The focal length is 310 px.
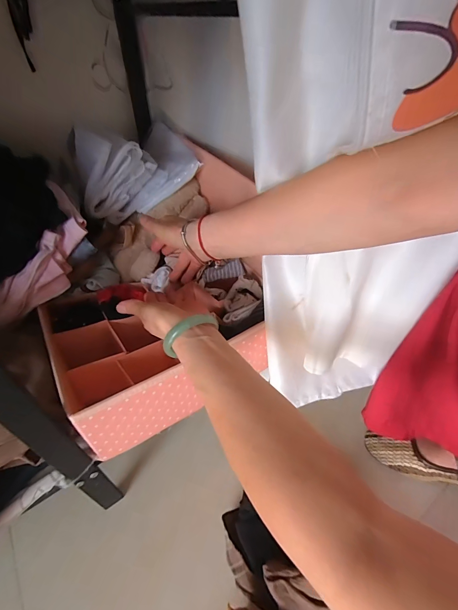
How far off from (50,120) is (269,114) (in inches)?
20.60

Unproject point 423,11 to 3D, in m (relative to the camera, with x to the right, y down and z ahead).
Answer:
(0.066, -0.100, 0.104)

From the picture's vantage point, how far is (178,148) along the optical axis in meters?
0.56

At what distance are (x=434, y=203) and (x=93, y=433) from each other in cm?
38.9

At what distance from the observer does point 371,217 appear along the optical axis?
0.25m

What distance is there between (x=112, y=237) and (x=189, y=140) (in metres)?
0.23

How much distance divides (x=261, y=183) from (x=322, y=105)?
0.09 m

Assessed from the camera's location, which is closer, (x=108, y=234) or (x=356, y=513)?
(x=356, y=513)

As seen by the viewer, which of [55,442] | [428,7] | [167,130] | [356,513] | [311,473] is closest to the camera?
[428,7]

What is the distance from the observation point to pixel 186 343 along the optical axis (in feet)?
1.02

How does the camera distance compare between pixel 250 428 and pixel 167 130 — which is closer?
pixel 250 428

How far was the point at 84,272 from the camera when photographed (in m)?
0.51

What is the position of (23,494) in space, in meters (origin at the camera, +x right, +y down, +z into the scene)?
(-0.234, 0.216, 0.350)

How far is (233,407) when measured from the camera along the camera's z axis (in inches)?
9.72

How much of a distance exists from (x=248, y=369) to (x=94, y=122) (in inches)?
23.12

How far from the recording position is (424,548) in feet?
0.52

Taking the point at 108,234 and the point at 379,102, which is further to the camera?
the point at 108,234

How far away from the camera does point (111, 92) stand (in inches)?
22.96

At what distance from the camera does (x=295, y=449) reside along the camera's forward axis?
21.8cm

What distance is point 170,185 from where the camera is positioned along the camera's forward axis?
0.52m

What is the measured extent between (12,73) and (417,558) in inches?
30.16

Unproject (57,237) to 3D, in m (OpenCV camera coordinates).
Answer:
(-0.238, -0.094, 0.426)

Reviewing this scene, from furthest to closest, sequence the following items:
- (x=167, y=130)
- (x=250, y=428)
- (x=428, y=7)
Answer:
(x=167, y=130), (x=250, y=428), (x=428, y=7)
